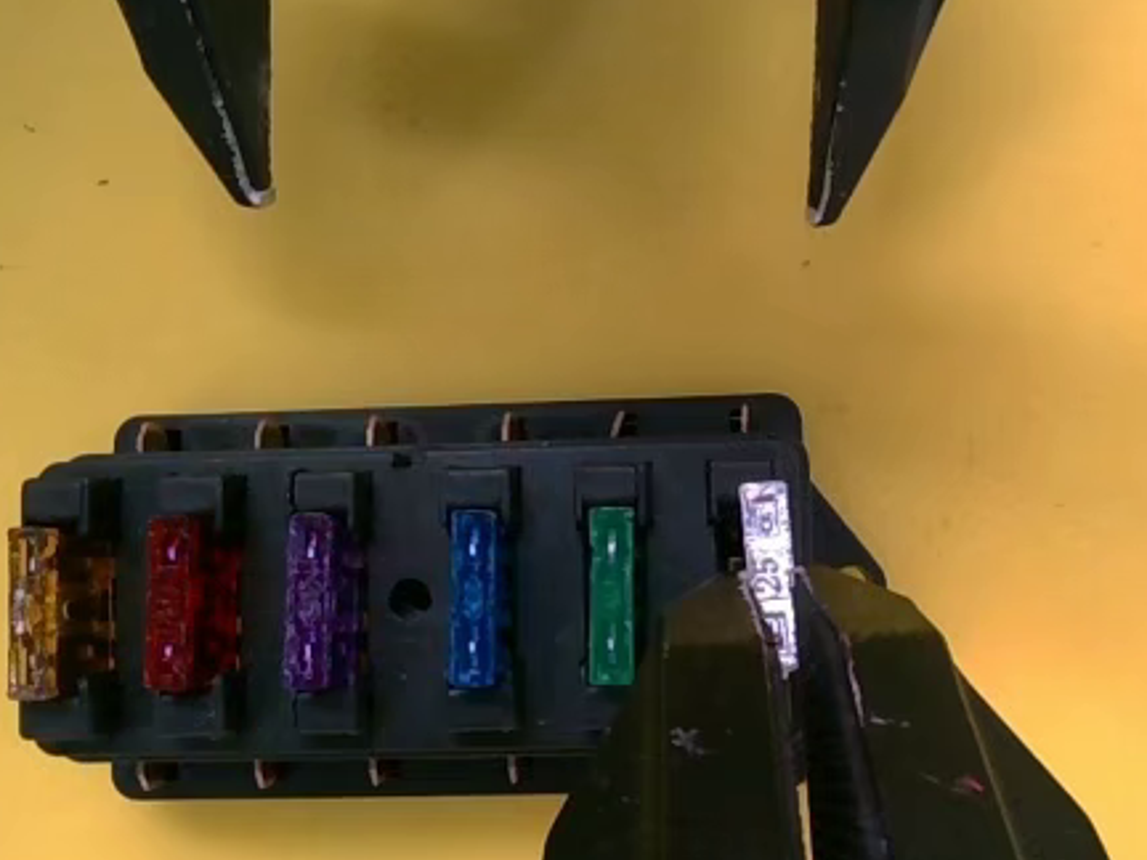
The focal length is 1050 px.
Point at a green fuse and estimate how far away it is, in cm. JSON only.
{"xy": [609, 521], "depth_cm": 11.9}
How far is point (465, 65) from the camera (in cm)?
15.3
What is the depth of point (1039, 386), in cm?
15.0
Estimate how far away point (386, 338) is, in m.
0.152
